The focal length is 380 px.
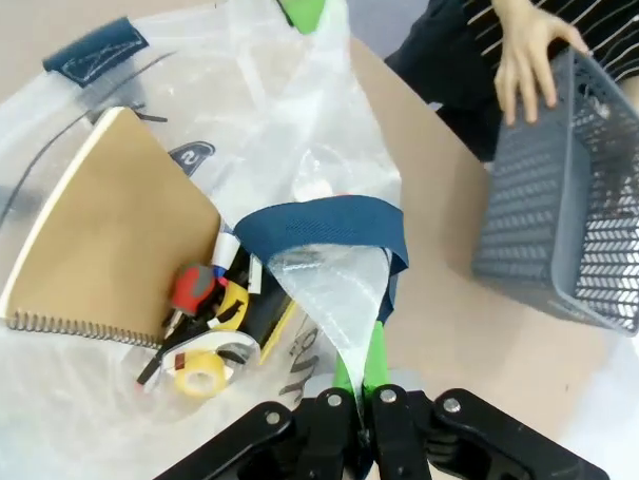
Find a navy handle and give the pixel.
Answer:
(325, 225)

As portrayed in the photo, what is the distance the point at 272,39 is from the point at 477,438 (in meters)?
0.435

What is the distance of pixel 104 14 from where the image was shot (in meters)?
0.345

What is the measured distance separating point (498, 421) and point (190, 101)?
39.2 cm

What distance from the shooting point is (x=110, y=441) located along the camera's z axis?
31.0 cm

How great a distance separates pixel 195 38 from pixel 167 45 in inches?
1.31

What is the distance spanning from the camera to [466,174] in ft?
1.478

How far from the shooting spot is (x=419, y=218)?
1.412 feet

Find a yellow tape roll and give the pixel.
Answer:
(199,380)

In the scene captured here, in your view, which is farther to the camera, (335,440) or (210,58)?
(210,58)

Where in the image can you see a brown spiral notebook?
[110,234]

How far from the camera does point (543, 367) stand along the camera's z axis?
1.571 ft

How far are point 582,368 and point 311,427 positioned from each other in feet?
2.029

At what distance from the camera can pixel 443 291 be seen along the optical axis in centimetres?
43.5

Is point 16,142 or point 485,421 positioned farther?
point 16,142

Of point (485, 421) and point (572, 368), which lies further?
point (572, 368)

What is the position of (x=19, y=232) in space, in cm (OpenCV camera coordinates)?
(-29.8, -1.1, 30.1)

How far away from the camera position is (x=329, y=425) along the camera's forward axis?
94mm

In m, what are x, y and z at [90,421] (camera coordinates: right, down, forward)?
(-0.229, 0.179, 0.306)

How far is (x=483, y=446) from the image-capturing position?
8.3 centimetres
